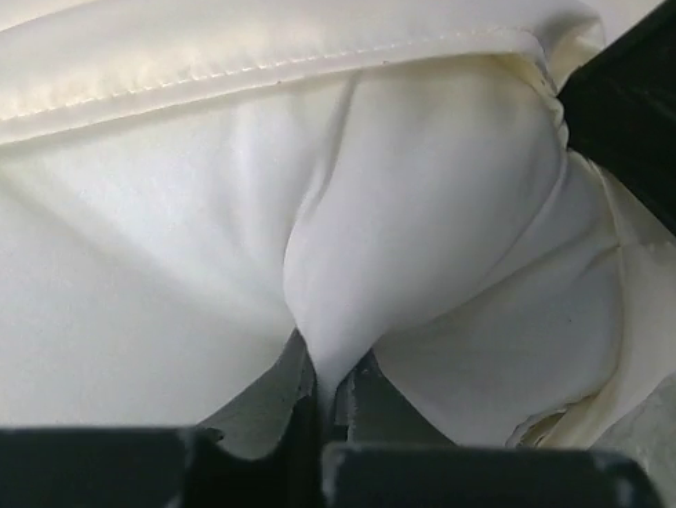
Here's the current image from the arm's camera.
Which is the closer of the two, the spot at pixel column 113, row 348 or the spot at pixel column 664, row 126? Answer in JSON. -> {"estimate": "spot at pixel column 664, row 126"}
I need to know: is the spot at pixel column 432, row 151 nearer the camera than the spot at pixel column 28, row 249 is? Answer in JSON. -> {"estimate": true}
From the camera, how far is the spot at pixel column 2, row 170? I need it in centimetres. No need to be exact. Answer in JSON. -> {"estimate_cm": 19}
I want to know how far the spot at pixel column 523, row 257 is from the camera. I need it in centimetres. No need to be exact. Answer in JSON. -> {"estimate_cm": 15}
Camera distance of the spot at pixel column 479, row 83? I need it in centimetres. No need to be exact. Answer in JSON. -> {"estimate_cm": 14}
